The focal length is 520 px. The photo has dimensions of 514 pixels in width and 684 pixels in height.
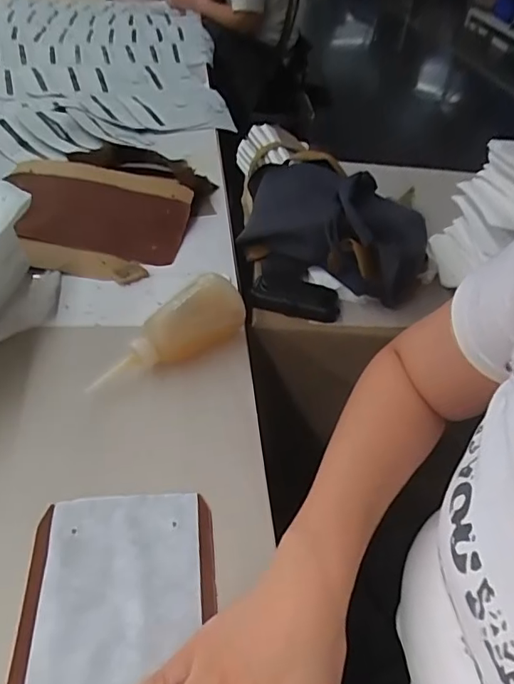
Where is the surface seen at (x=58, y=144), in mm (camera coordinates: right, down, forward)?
(-296, -294, 770)

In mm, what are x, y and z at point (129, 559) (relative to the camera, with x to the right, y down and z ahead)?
(-93, 158, 376)

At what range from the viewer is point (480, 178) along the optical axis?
656mm

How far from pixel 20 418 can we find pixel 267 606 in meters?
0.270

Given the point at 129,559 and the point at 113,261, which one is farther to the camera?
the point at 113,261

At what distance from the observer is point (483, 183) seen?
65.3 centimetres

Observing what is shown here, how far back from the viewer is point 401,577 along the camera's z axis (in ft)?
1.341

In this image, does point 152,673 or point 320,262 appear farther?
point 320,262

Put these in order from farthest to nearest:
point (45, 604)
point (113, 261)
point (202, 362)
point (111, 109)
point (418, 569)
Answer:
1. point (111, 109)
2. point (113, 261)
3. point (202, 362)
4. point (418, 569)
5. point (45, 604)

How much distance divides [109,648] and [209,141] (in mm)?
902

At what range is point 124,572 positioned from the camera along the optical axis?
14.54 inches

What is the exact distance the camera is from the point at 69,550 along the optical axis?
0.378 meters

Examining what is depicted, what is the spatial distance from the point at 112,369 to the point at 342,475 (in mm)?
236

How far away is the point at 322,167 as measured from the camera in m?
0.654

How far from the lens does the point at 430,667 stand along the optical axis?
350 millimetres

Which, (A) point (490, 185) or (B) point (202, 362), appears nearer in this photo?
(B) point (202, 362)

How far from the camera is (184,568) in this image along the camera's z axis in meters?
0.376

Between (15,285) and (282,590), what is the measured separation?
415 mm

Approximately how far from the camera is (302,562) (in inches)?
13.27

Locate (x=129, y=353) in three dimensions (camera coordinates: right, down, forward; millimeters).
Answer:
(-121, 11, 491)

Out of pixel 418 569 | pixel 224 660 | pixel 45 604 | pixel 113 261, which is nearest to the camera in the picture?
pixel 224 660

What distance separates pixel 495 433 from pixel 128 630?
0.264 metres

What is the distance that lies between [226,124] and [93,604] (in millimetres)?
939
